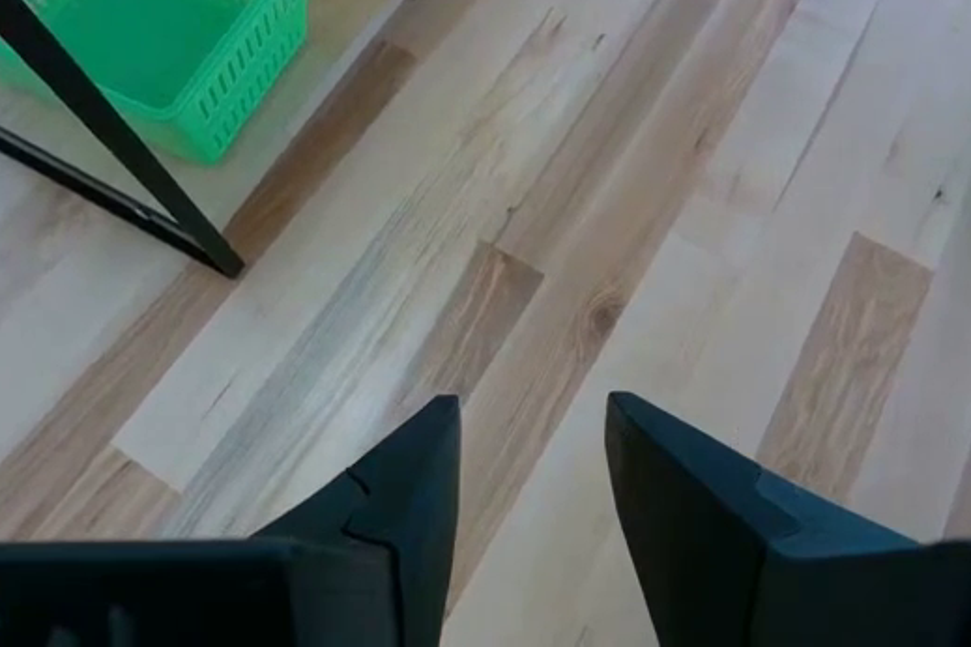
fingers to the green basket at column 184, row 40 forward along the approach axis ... 26.2 centimetres
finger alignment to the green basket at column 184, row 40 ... left by 17.0 centimetres; up by 8.5 centimetres
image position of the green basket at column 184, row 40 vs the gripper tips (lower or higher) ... higher
